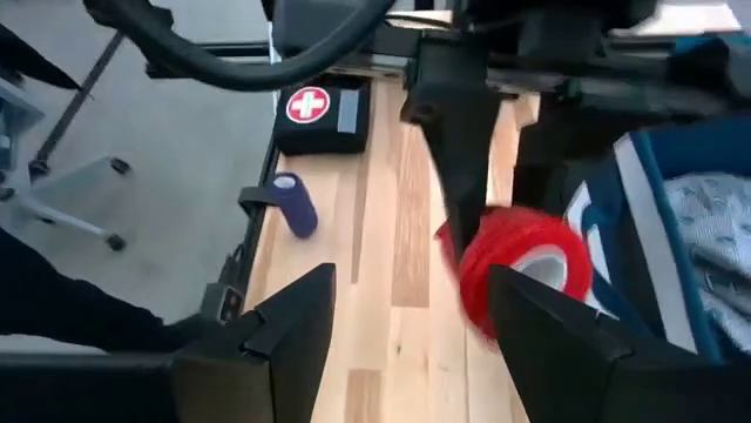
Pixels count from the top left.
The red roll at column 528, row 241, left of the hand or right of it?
right

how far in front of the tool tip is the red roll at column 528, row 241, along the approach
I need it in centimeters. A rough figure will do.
2 centimeters

